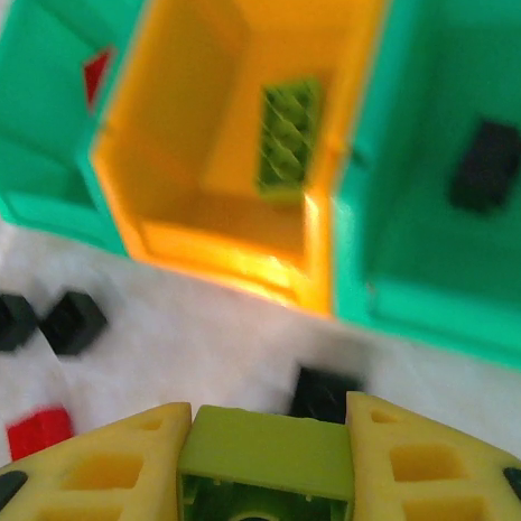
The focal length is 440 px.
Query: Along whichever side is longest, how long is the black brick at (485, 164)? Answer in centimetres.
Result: About 4.0 centimetres.
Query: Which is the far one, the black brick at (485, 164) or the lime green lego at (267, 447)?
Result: The black brick.
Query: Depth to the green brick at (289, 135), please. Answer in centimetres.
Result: About 23.6 centimetres.
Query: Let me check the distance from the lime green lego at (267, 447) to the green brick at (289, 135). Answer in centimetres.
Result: About 18.7 centimetres.
